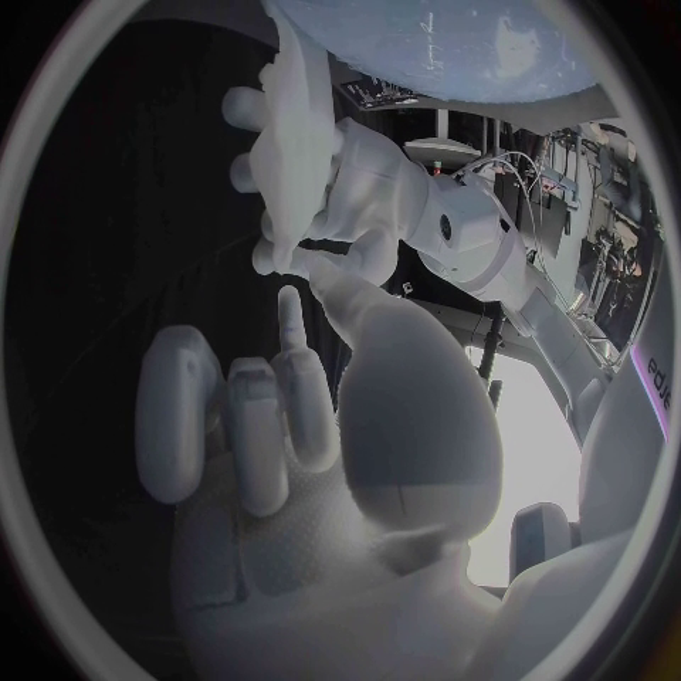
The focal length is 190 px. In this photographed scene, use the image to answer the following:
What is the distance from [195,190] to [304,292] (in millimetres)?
638

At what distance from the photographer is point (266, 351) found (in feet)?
2.498

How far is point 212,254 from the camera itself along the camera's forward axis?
45.0 cm

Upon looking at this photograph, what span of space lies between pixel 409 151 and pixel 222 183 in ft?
4.690

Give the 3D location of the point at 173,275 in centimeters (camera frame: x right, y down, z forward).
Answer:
(-40.0, -12.8, 36.3)

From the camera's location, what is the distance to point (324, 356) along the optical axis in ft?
4.357

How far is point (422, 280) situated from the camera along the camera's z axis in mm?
2794

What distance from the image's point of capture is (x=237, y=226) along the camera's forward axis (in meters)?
0.502

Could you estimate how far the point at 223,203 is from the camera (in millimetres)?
435

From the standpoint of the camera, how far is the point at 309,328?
41.69 inches

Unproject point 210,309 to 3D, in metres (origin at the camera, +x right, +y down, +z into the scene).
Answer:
(-0.365, -0.072, 0.488)

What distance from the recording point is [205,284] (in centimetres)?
45.3

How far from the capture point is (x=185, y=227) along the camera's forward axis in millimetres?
356

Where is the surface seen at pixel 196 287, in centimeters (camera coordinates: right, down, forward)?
(-37.5, -11.6, 42.9)

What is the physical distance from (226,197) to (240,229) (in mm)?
94

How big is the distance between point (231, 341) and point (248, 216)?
33.5cm
